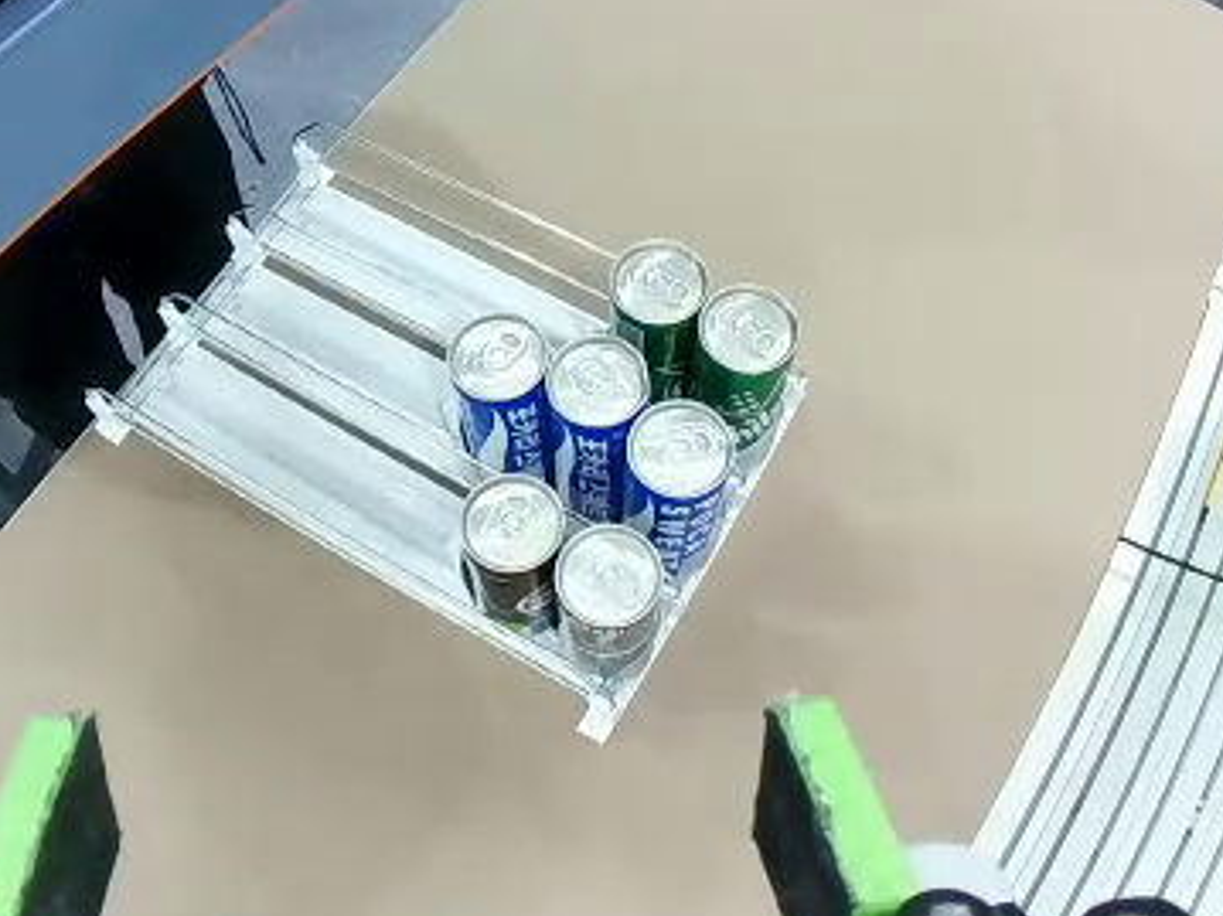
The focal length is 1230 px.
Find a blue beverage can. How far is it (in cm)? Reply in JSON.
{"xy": [495, 359], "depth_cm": 61.8}
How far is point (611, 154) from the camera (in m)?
0.842
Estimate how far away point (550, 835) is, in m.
0.631
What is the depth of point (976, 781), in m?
0.613
